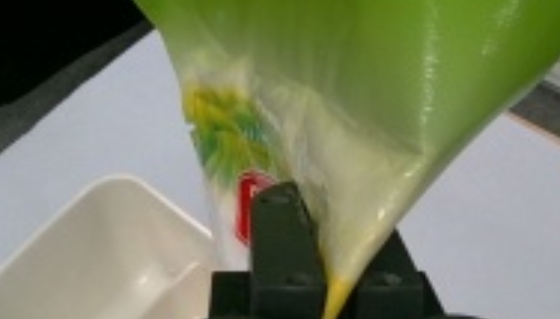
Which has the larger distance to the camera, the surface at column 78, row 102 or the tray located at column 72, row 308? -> Comparing the surface at column 78, row 102 with the tray located at column 72, row 308, the object at greater depth is the surface at column 78, row 102.
